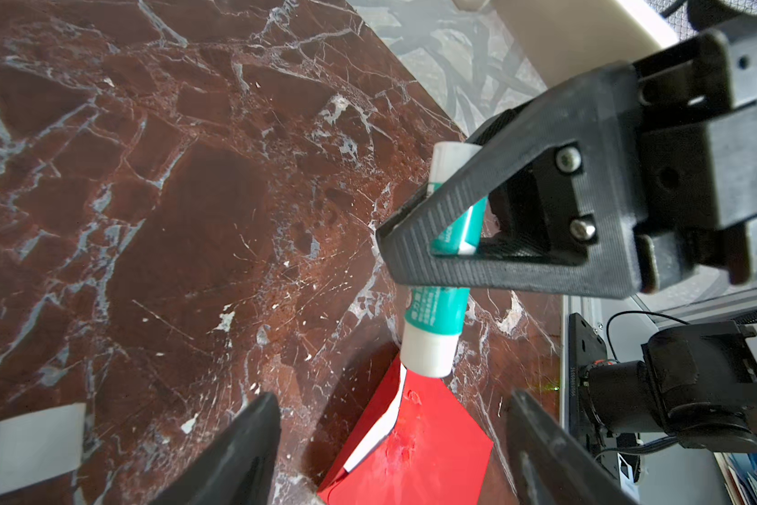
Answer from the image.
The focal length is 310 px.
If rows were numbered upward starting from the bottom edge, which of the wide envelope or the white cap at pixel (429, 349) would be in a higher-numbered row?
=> the white cap
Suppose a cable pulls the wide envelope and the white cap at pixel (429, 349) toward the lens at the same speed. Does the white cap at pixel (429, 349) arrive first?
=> yes
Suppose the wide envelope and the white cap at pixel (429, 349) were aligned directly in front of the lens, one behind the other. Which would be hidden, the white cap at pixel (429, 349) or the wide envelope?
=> the wide envelope
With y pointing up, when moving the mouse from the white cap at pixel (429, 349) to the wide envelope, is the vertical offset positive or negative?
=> negative
